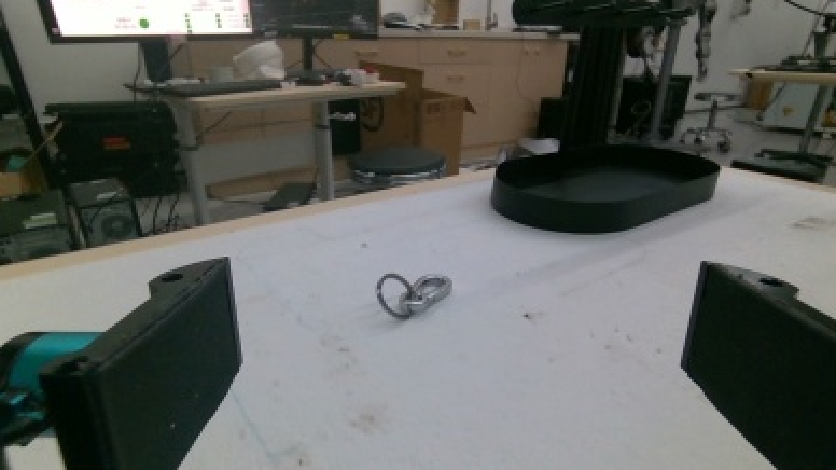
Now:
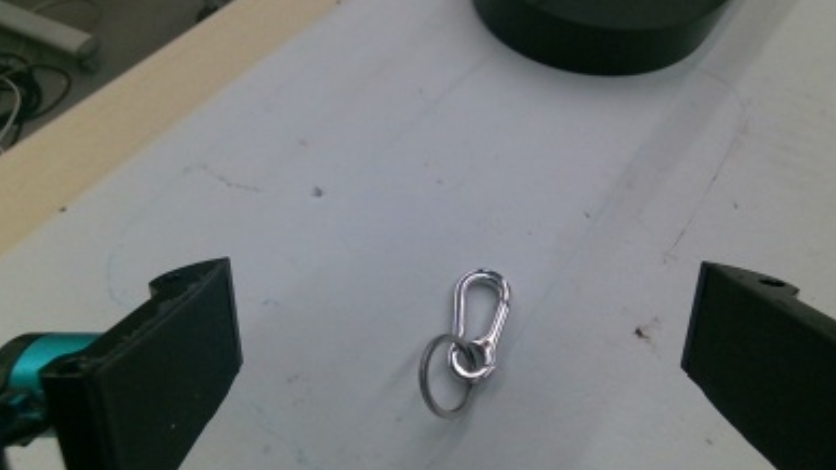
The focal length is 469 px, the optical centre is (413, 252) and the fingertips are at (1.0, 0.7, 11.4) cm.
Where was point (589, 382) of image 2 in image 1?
[484, 326]
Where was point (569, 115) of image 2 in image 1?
[527, 241]
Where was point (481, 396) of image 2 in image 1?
[416, 318]
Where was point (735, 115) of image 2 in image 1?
[638, 254]
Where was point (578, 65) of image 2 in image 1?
[541, 223]
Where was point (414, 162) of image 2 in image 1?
[424, 243]
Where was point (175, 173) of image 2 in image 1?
[293, 229]
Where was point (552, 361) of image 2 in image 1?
[465, 314]
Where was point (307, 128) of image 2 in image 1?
[372, 226]
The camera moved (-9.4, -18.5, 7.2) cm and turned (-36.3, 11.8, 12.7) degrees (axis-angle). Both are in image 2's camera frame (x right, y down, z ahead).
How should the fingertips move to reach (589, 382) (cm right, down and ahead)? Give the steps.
In image 1: (484, 326)
Lens distortion: small
Without the rotation = (484, 326) rotated by (36.3, -11.8, -12.7) degrees = (366, 3)
Shift in y = 3 − 382 = -379 px
Pixels from centre = 3 − 252 = -249 px
Depth = (focal length × move down − pixels from centre × move ahead) / shift = (469 × (-18.5) − (-249) × 7.2) / (-379) = (-8676.5 − (-1792.8)) / (-379) = -6883.7 / (-379) = 18.2 cm
Right of the camera = (x − centre x) × depth / focal length = (589 − 413) × 18.2 / 469 = 6.8 cm
Down from the camera = (y − centre y) × depth / focal length = (382 − 252) × 18.2 / 469 = 5.0 cm
Offset = (right, down, depth) − fingertips = (6.8, 5.0, 18.2) − (1.0, 0.7, 11.4) = (5.8, 4.3, 6.8) cm
Between the fingers? no
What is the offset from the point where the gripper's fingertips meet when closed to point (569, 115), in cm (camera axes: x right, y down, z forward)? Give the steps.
In image 1: (527, 241)
Lens distortion: small
Without the rotation = (527, 241) rotated by (36.3, -11.8, -12.7) degrees = (397, -124)
Shift in y = -124 − 115 = -239 px
Pixels from centre = -124 − 252 = -376 px
Depth = (focal length × move down − pixels from centre × move ahead) / shift = (469 × (-18.5) − (-376) × 7.2) / (-239) = (-8676.5 − (-2707.2)) / (-239) = -5969.3 / (-239) = 25.0 cm
Right of the camera = (x − centre x) × depth / focal length = (569 − 413) × 25.0 / 469 = 8.3 cm
Down from the camera = (y − centre y) × depth / focal length = (115 − 252) × 25.0 / 469 = -7.3 cm
Offset = (right, down, depth) − fingertips = (8.3, -7.3, 25.0) − (1.0, 0.7, 11.4) = (7.3, -8.0, 13.6) cm
Between the fingers? no
